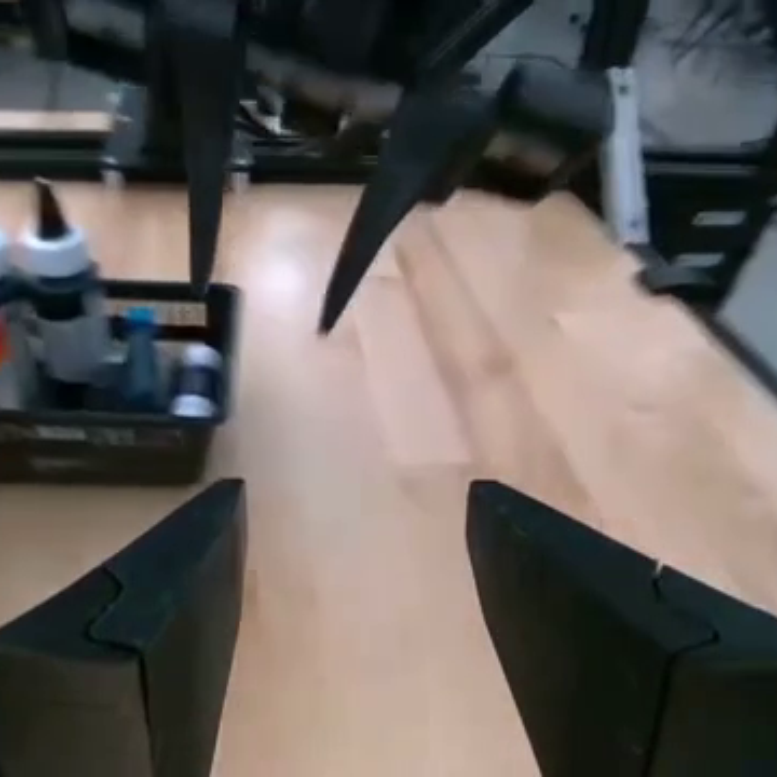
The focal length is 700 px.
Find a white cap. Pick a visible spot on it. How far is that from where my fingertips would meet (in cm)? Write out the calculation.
Where the fingertips would meet: at (362, 516), depth ≈ 11.0 cm
White cap: at (55, 257), depth ≈ 31.0 cm
Ahead = object depth - fingertip depth = 31.0 - 11.0 = 20.0 cm
Right of the fingertips ≈ -11.8 cm
Down from the fingertips ≈ -8.0 cm
Straight-line distance = sqrt(ahead^2 + right^2 + down^2) = sqrt(20.0^2 + (-11.8)^2 + (-8.0)^2) = 24.6 cm
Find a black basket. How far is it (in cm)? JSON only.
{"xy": [11, 445], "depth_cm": 29.8}
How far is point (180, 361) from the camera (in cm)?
35.2
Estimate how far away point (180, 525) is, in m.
0.087
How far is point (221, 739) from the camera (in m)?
0.238
